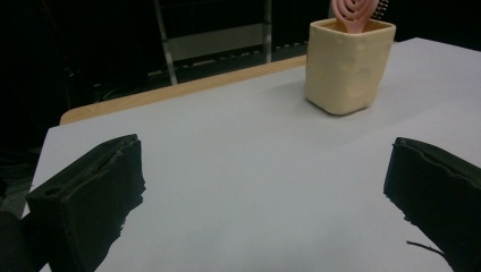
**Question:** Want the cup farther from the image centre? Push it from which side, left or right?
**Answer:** left

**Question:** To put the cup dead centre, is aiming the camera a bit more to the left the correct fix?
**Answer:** no

